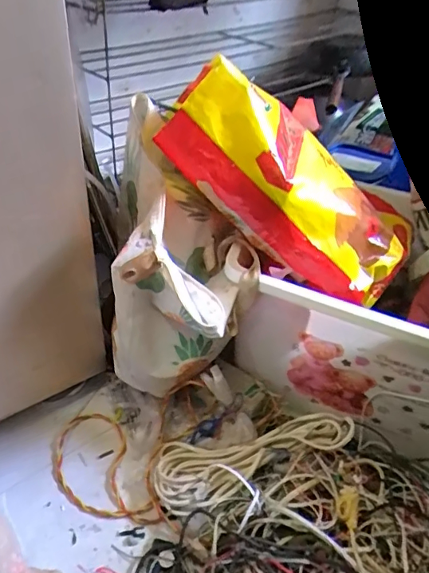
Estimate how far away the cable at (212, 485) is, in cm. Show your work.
Edges: (154, 487), (355, 426)
Real span ≈ 32.4 cm
Span in the image = √((355 − 154)² + (487 − 426)²) = 210 px
Focal length ≈ 490 px
Distance = focal length × real span / span in the image = 490 × 32.4 / 210 = 75.6 cm
